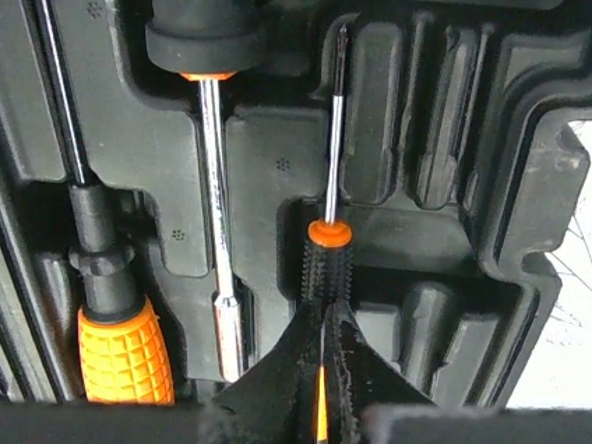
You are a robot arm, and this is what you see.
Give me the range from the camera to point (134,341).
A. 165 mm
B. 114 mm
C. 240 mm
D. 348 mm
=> A
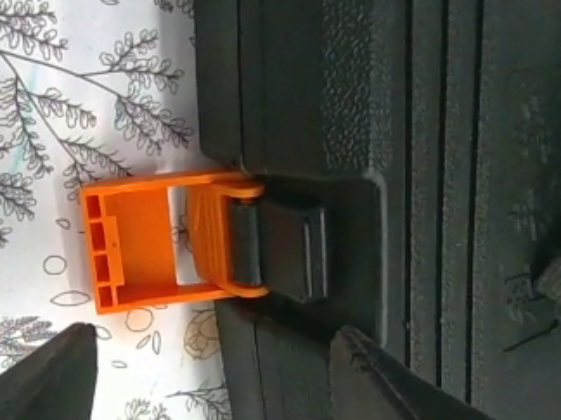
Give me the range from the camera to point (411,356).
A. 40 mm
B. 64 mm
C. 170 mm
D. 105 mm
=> C
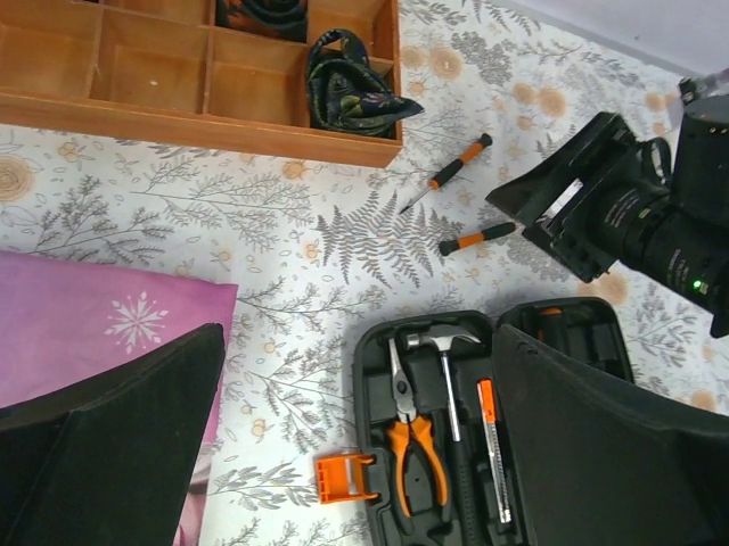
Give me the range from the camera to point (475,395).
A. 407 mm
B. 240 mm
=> A
